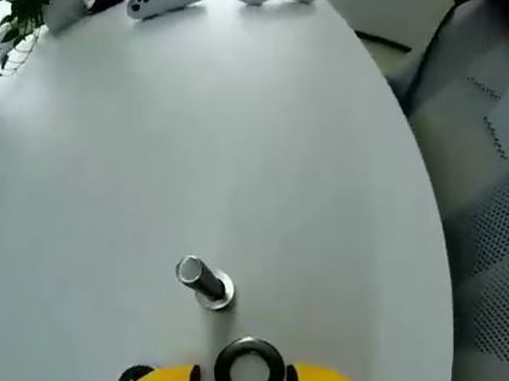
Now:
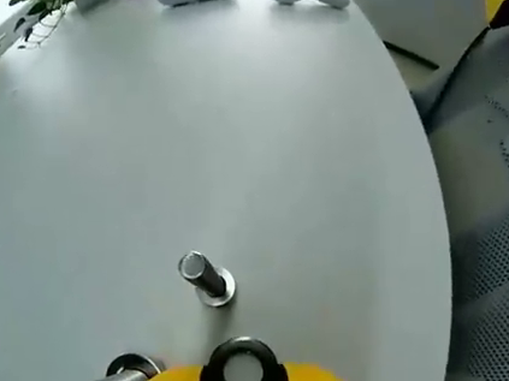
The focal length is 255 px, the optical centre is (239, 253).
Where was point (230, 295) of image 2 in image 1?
[229, 297]
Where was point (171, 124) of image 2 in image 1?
[153, 135]
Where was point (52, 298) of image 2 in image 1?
[53, 318]
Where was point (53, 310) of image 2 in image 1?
[56, 330]
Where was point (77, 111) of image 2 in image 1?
[59, 130]
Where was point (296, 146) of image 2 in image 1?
[278, 143]
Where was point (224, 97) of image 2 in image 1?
[203, 103]
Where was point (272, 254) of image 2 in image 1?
[265, 252]
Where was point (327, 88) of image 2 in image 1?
[304, 83]
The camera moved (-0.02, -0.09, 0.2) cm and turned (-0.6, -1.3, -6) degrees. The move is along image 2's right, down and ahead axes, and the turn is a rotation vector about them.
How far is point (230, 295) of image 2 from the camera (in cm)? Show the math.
In image 1: (229, 297)
Lens distortion: small
Corrected for the turn = (229, 297) rotated by (0.6, 1.3, 6) degrees = (230, 293)
Shift in y = 293 − 295 = -2 px, too small to triangulate
Depth by eye ≈ 12.9 cm
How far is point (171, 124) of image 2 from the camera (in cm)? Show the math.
In image 1: (153, 135)
Lens distortion: too large to triangulate
Depth by eye ≈ 17.0 cm
